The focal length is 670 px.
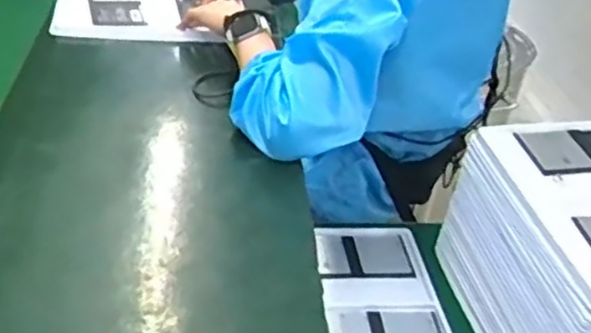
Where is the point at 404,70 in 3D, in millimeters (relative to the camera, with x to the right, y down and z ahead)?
(147, -129, 934)

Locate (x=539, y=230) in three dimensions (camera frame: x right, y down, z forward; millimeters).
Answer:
(286, 76, 811)

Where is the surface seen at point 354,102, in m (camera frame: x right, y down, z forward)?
(0.071, -0.078, 0.842)

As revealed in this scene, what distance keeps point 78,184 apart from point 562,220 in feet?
1.868

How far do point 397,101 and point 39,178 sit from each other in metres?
0.507

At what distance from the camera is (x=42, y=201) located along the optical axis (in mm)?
709

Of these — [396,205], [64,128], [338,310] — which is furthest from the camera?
[396,205]

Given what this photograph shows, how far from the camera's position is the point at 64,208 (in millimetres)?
713

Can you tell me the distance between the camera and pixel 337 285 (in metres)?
0.963

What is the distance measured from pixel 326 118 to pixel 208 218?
0.617 feet

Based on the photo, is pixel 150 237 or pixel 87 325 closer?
pixel 87 325

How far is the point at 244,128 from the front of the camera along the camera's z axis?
0.863m

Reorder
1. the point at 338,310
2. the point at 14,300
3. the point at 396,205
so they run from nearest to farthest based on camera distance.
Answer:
the point at 14,300 → the point at 338,310 → the point at 396,205

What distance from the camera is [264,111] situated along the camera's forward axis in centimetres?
82.9

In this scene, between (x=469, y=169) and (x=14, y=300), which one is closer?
(x=14, y=300)

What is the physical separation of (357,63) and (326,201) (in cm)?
36.3

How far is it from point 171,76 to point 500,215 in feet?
1.648

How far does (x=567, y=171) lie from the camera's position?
89.5 cm

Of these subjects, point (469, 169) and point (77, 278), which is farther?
point (469, 169)

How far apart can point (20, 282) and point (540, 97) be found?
2.564 meters

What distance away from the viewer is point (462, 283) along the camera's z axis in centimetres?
98.9

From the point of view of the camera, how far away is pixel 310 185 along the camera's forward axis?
112.7 cm

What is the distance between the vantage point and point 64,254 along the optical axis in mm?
659
